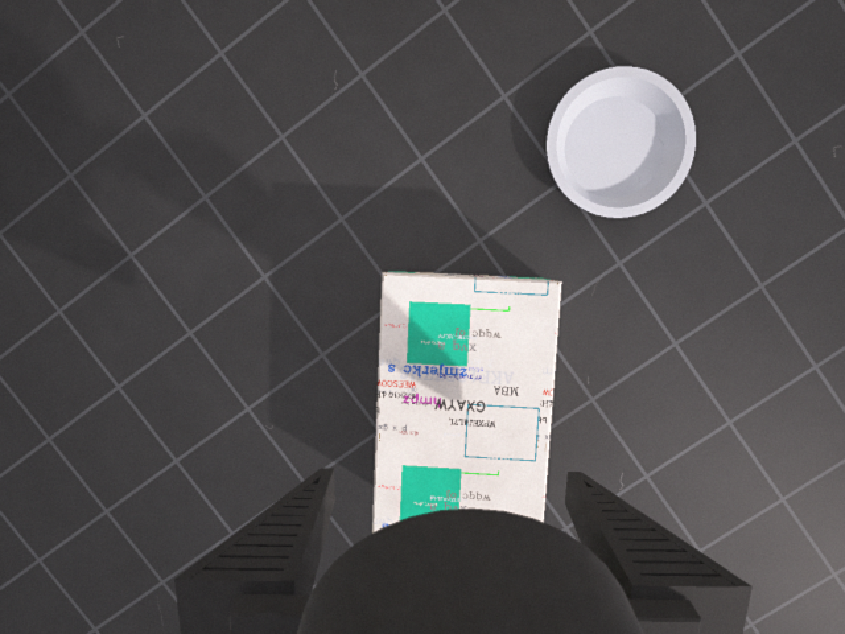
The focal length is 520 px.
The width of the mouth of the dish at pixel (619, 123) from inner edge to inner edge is 0.050m.
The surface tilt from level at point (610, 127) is 0°.
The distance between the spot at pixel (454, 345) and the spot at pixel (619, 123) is 0.114m.
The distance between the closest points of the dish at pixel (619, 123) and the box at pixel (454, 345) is 0.031m.
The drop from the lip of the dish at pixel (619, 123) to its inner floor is 0.008m.
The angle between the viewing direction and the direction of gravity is 7°.
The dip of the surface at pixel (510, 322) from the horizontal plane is 0°.
